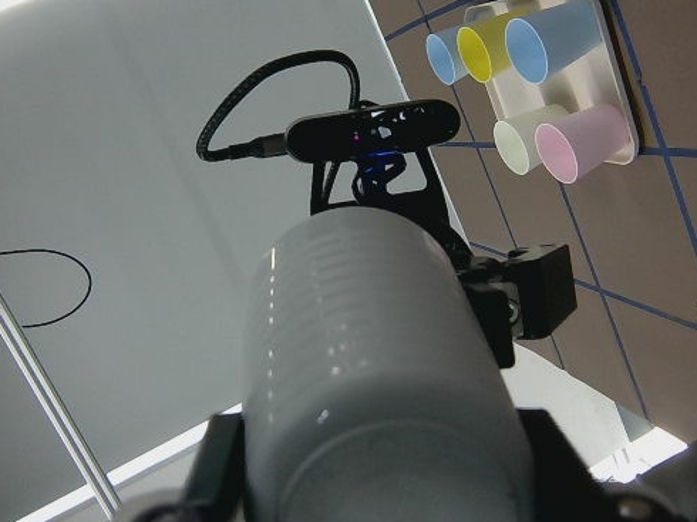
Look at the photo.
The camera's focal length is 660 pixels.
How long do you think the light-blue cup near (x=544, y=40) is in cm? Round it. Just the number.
10
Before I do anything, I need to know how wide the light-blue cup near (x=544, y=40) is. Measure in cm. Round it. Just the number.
6
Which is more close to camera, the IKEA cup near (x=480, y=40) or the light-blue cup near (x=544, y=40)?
light-blue cup
